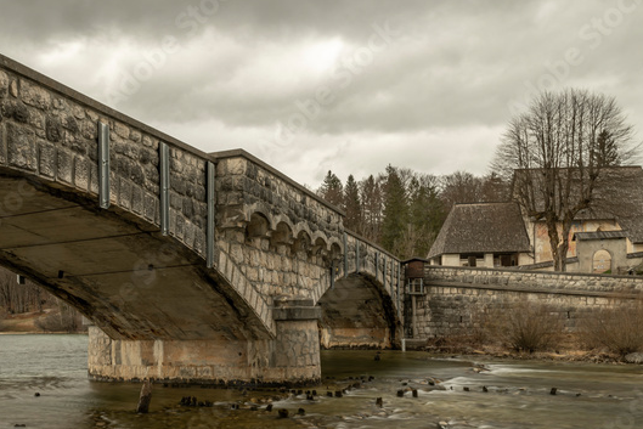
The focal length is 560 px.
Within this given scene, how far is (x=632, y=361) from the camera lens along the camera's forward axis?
1814cm

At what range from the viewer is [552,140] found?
39.5m

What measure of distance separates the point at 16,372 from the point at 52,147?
1352cm

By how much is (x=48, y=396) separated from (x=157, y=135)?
20.5 feet

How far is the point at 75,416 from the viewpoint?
26.7ft

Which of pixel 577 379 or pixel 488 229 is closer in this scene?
pixel 577 379

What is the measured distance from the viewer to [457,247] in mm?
43601

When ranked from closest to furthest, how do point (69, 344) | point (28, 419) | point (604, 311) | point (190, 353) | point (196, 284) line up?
point (28, 419)
point (196, 284)
point (190, 353)
point (604, 311)
point (69, 344)

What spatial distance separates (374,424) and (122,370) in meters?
7.60

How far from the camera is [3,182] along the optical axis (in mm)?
5867

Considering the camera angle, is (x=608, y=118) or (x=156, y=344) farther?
(x=608, y=118)

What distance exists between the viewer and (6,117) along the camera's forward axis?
555 cm

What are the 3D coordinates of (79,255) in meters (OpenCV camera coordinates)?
(-4.18, 0.71, 9.11)

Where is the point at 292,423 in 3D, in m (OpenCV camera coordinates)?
(-0.42, 2.97, 7.62)

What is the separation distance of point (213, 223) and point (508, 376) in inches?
375

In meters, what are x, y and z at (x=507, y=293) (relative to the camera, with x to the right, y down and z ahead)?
(8.48, 3.83, 27.19)

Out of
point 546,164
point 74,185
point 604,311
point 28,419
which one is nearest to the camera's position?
point 74,185

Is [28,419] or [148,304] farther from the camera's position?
[148,304]

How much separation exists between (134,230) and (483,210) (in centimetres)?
4073

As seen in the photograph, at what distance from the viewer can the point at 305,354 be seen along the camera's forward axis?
12.0 m

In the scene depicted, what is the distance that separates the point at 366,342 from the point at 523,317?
742 cm

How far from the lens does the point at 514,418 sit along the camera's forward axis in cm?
837

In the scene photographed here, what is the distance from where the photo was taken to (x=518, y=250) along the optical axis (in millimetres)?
42950
